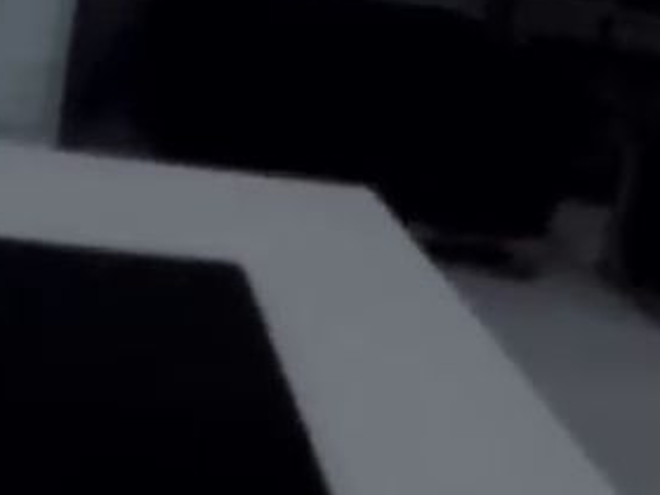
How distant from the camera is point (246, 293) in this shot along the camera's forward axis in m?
0.891

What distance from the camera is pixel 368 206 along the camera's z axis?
3.909 ft

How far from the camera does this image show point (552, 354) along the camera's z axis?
293.9 centimetres

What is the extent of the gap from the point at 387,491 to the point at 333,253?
0.379m

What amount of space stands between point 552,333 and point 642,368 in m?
0.246

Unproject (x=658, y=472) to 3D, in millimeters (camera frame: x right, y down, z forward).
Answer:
(641, 441, 2433)

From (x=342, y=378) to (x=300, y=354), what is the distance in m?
0.036

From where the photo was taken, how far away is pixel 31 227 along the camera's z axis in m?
0.957

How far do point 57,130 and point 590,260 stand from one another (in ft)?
5.184

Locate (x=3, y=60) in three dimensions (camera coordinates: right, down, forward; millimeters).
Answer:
(-901, -515, 3499)

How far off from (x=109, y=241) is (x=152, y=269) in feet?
0.282

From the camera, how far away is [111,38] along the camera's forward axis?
13.360 feet

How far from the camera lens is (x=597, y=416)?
266.0cm

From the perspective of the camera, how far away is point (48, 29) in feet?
11.462

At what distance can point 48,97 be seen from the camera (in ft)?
11.695

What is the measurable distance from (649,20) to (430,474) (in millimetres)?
3647

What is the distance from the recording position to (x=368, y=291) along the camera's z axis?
0.981 m

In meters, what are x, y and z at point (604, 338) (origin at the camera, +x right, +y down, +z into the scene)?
(0.667, 0.223, 3.105)
